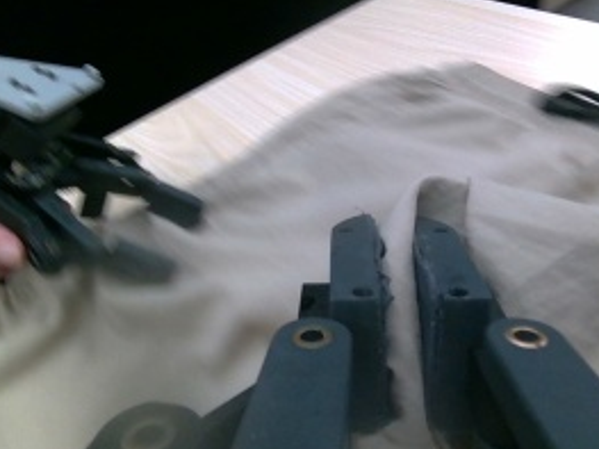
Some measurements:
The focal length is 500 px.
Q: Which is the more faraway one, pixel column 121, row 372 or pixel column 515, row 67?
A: pixel column 515, row 67
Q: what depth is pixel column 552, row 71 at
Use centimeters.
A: 39.0
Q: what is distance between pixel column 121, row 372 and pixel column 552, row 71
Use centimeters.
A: 38.6
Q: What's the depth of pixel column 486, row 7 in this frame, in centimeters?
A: 50.1
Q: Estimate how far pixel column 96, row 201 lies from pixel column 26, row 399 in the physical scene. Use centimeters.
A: 12.7
